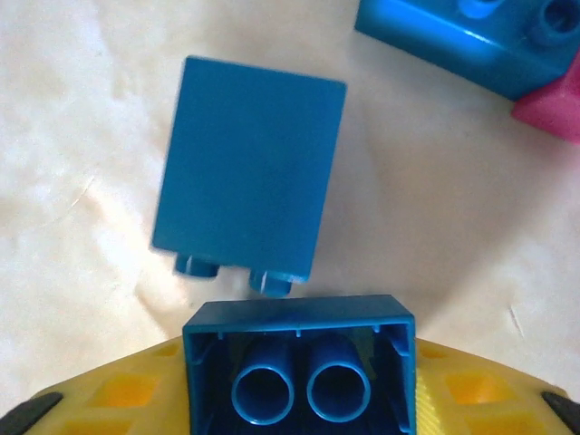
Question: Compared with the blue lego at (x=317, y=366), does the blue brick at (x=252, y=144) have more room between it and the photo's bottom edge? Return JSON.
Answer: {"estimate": "yes"}

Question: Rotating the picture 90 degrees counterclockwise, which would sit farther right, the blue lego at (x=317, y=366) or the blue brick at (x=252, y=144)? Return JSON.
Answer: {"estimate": "the blue lego"}

